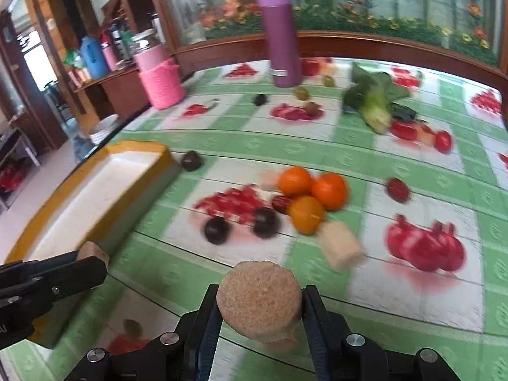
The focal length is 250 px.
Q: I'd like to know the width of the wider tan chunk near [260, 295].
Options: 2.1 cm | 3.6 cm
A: 3.6 cm
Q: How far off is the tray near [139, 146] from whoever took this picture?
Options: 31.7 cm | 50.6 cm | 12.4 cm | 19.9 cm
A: 31.7 cm
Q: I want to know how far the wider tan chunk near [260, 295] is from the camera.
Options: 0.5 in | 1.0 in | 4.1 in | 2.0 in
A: 4.1 in
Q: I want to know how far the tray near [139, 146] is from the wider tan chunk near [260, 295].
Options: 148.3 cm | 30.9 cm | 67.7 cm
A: 30.9 cm
